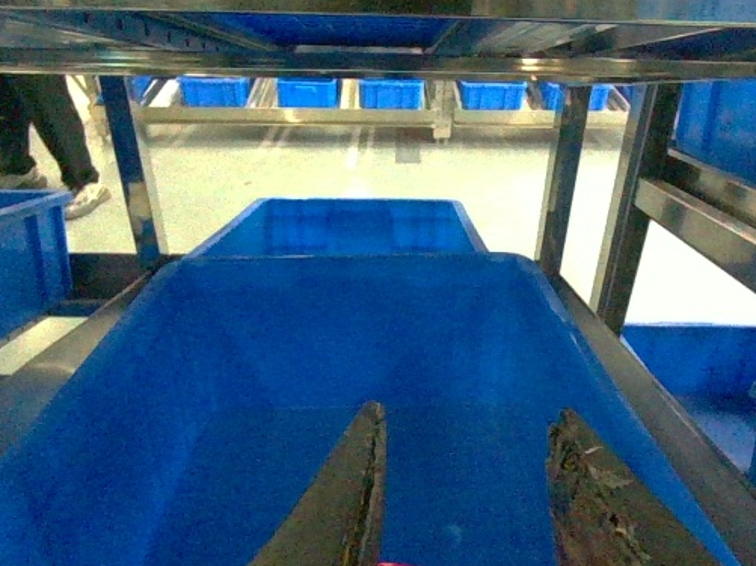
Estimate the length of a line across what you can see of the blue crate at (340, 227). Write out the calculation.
True span ≈ 33.2 cm
Edges: (222, 227), (474, 227)
Span in the image = 474 - 222 = 252 px
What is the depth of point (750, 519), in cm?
45.0
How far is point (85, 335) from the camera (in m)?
0.669
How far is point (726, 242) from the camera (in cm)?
69.3
